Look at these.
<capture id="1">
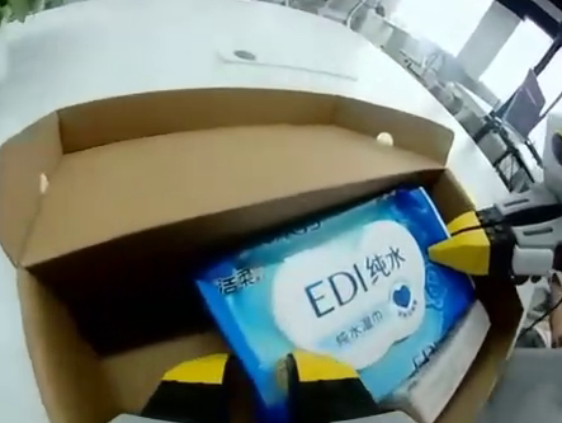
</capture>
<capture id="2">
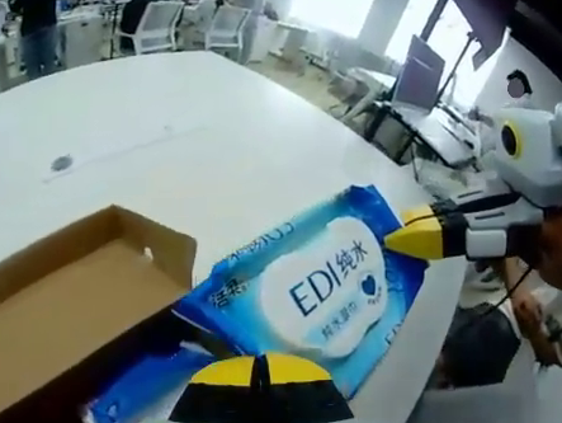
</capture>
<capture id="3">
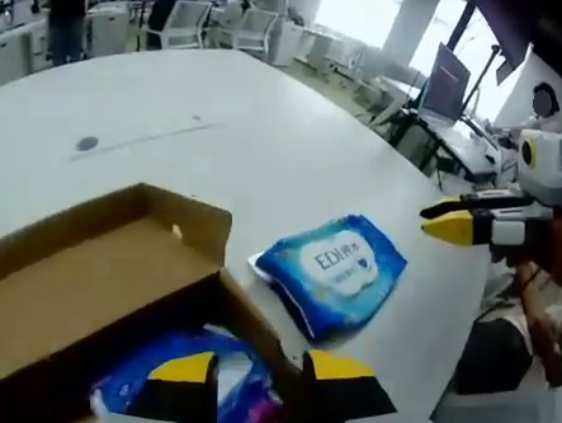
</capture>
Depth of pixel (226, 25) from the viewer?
2384 millimeters.
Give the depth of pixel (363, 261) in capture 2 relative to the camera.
Somewhere near 177 millimeters.
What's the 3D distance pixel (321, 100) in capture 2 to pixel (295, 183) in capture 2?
I get 3171 millimeters.
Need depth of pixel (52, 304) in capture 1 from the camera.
It's 71 millimeters away.
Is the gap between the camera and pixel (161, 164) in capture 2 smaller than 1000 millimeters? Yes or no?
yes
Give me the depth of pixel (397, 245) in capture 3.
Approximately 401 millimeters.
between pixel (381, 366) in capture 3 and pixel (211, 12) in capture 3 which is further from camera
The more distant is pixel (211, 12) in capture 3.
